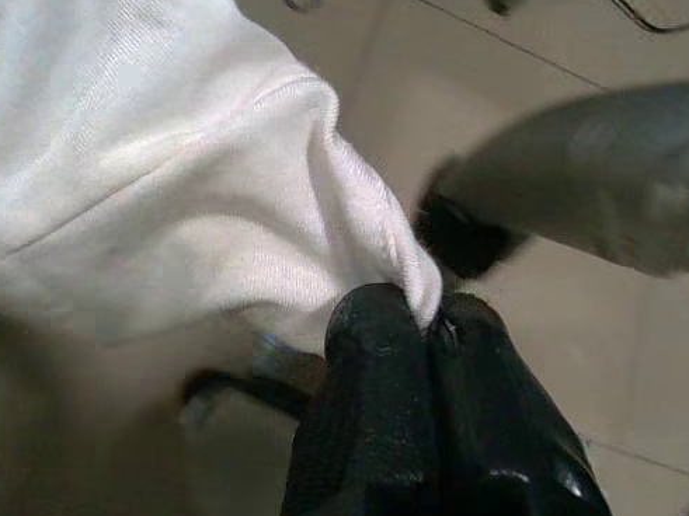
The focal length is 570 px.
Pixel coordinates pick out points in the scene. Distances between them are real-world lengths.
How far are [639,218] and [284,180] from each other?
0.701 ft

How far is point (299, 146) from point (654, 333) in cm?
89.0

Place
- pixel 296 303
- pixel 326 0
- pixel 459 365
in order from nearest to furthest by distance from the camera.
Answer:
pixel 459 365
pixel 296 303
pixel 326 0

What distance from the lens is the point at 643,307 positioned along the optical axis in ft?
2.78

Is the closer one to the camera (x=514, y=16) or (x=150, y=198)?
(x=150, y=198)

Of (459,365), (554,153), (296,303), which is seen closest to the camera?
(459,365)

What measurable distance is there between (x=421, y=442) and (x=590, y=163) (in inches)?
10.15

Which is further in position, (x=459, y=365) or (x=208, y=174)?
(x=208, y=174)

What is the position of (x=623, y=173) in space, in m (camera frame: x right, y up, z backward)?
(0.132, 0.040, -0.264)

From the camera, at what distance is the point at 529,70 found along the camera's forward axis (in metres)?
0.87

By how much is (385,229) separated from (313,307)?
0.03 m

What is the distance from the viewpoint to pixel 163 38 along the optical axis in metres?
0.12

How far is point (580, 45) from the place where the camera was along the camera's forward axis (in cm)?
88.6

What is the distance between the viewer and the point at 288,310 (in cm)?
11.4

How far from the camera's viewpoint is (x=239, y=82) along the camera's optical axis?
0.389 feet

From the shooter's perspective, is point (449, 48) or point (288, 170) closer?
point (288, 170)

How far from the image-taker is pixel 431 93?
2.751ft

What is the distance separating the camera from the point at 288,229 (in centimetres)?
11.6

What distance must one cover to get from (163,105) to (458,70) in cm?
80.3

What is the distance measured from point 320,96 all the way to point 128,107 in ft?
0.12

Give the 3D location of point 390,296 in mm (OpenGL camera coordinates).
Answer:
(7, -6, -87)

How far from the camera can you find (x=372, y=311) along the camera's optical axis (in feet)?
0.27

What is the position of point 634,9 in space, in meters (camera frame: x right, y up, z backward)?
(0.476, 0.408, -0.914)
